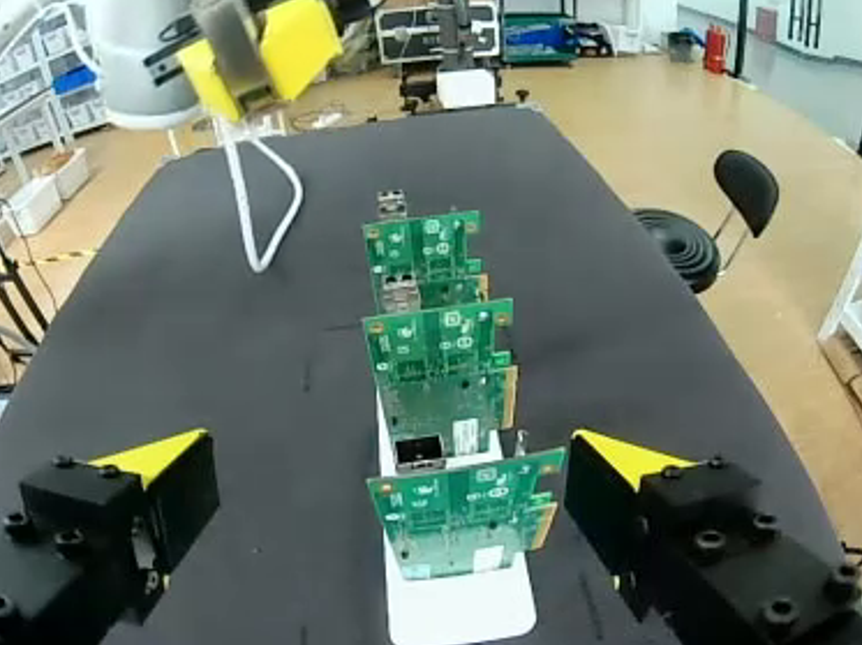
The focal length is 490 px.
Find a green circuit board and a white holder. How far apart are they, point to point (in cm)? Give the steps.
Green circuit board: at (442, 371), depth ≈ 22.7 cm
White holder: at (435, 613), depth ≈ 21.6 cm
Gap across the image ≈ 13.9 cm
Depth gap = 22.7 - 21.6 = 1.1 cm
Total distance = sqrt(gap across the image^2 + depth gap^2) = sqrt(13.9^2 + 1.1^2) = 13.9 cm
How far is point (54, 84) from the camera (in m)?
3.474
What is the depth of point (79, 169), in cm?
284.2
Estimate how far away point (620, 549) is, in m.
0.075
